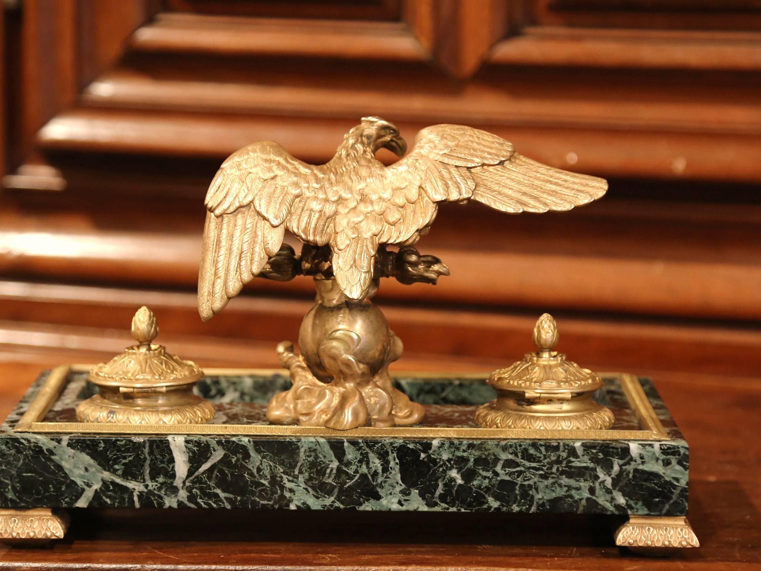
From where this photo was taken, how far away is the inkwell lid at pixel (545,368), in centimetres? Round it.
91
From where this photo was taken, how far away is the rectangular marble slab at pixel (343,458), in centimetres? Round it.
88
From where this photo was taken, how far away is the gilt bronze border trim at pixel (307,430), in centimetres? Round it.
89
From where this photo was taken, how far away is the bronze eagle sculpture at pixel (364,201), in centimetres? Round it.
89
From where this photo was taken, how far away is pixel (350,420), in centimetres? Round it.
89
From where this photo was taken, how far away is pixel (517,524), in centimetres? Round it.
92
